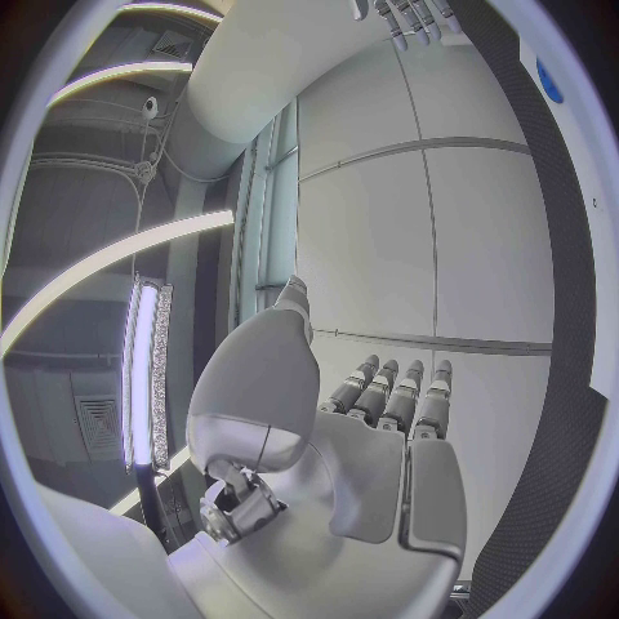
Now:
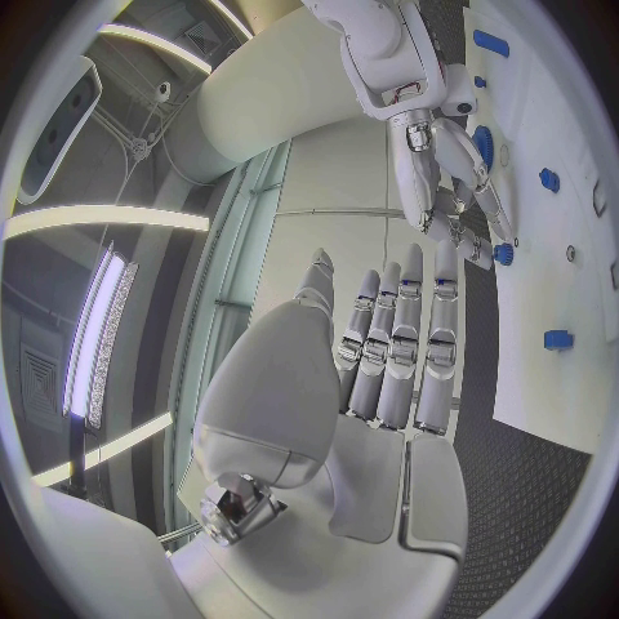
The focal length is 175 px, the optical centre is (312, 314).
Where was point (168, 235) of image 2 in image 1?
[196, 240]
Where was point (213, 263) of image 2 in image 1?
[246, 252]
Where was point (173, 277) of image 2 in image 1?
[209, 279]
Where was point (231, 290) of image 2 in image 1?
[268, 273]
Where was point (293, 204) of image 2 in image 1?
[315, 164]
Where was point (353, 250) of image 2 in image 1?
[394, 195]
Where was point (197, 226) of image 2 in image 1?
[222, 221]
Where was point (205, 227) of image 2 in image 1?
[230, 220]
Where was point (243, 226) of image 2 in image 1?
[267, 205]
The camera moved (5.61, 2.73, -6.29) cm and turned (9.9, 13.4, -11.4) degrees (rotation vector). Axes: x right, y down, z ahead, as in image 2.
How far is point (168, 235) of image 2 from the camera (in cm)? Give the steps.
In image 1: (196, 240)
Lens distortion: too large to triangulate
Depth by eye ~ 137.5 cm
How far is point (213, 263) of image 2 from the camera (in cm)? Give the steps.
In image 1: (246, 252)
Lens distortion: too large to triangulate
Depth by eye ~ 177.5 cm
